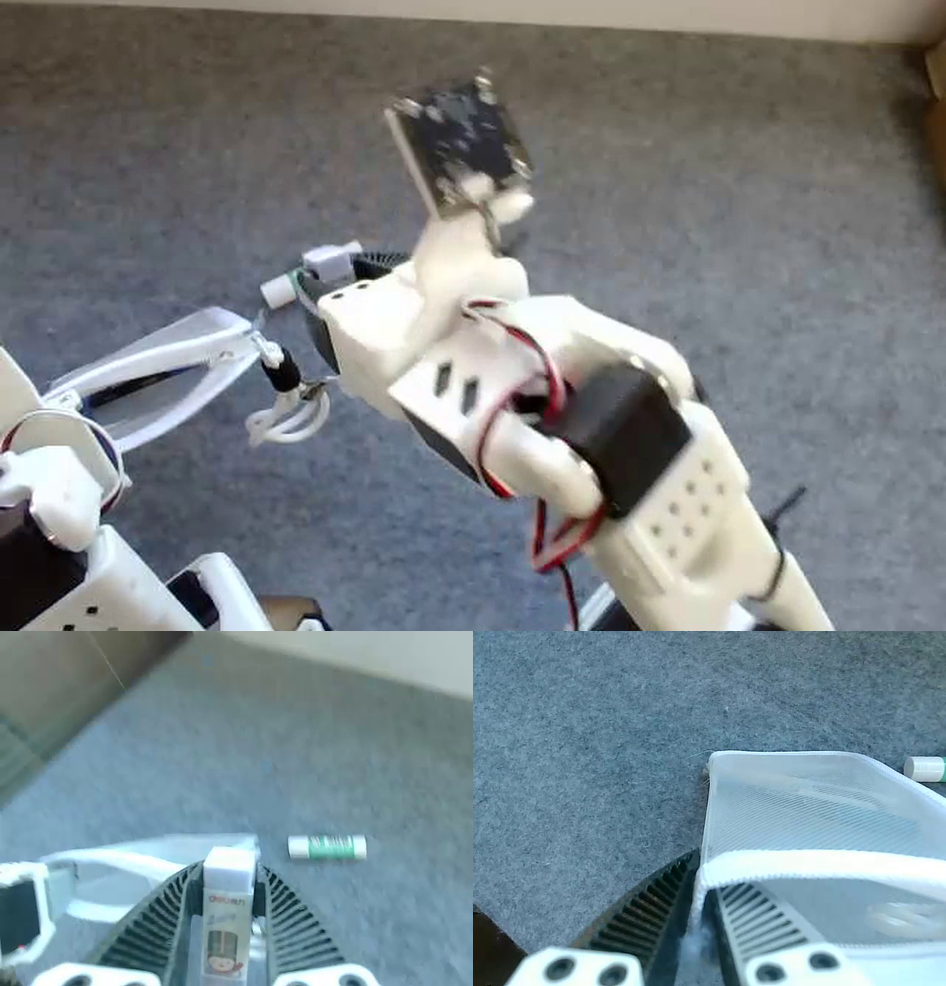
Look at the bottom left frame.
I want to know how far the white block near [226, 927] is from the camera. The camera is 12.0 centimetres from the white block near [226, 927].
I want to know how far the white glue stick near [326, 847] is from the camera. The camera is 35.8 centimetres from the white glue stick near [326, 847].
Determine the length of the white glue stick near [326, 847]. close to 8.2 centimetres
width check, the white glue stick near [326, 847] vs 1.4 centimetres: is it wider yes
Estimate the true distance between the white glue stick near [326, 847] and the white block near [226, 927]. Just about 25.6 centimetres.
